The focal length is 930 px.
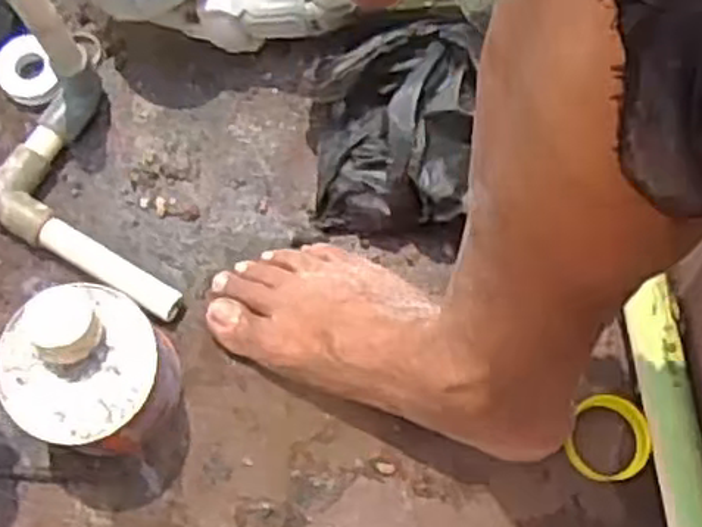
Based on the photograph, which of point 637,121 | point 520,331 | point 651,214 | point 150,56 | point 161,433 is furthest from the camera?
point 150,56

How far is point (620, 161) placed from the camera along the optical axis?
13.57 inches

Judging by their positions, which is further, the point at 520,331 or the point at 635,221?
the point at 520,331

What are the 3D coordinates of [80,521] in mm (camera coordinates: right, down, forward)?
(-185, 177, 634)

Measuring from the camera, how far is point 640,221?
1.227ft

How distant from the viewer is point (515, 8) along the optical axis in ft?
1.18

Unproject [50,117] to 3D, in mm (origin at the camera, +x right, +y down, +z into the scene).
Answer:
(-222, -108, 685)

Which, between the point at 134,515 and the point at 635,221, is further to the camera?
the point at 134,515

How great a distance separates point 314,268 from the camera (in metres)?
0.66

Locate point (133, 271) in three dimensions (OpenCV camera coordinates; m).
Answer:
(-0.157, 0.006, 0.667)

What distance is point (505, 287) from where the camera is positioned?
18.78 inches

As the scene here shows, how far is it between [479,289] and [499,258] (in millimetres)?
41

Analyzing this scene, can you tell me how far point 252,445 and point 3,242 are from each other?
0.24 meters

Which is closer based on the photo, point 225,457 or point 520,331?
point 520,331

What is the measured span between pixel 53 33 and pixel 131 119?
10.9cm

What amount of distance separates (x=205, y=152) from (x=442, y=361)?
265mm

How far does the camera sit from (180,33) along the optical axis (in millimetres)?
707

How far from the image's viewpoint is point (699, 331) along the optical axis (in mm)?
628

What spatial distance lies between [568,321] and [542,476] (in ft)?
0.64

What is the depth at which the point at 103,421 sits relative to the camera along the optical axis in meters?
0.56

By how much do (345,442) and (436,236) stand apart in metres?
0.16

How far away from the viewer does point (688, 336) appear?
640 millimetres

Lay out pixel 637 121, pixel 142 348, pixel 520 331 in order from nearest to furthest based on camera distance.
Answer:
pixel 637 121
pixel 520 331
pixel 142 348
